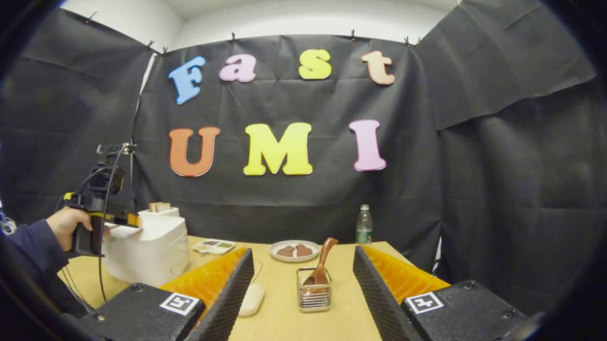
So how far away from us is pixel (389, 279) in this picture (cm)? 10 centimeters
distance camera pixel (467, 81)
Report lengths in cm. 69 centimeters
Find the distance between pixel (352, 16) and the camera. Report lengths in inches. 48 inches
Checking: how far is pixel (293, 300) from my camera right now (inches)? 17 inches
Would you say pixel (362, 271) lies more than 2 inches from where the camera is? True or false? true
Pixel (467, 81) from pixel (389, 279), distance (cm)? 108 centimeters
